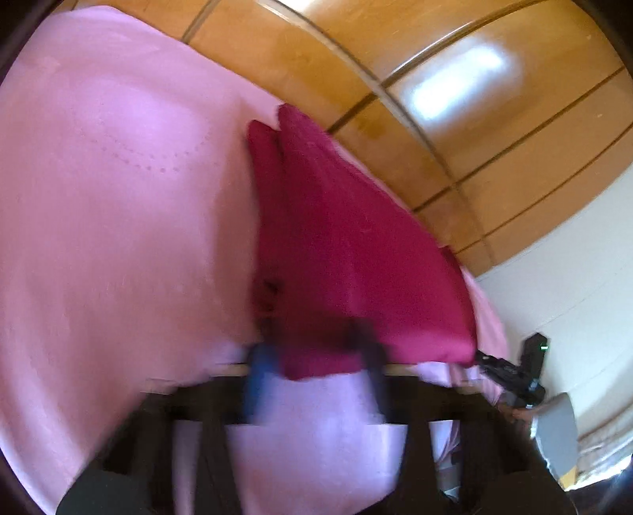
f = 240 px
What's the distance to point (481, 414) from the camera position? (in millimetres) 56 millimetres
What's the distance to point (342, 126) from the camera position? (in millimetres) 494 millimetres
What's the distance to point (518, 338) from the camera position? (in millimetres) 859 millimetres
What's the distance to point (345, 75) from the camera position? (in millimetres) 389 millimetres
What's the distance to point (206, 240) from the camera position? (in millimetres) 137 millimetres
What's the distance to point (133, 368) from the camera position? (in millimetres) 76 millimetres
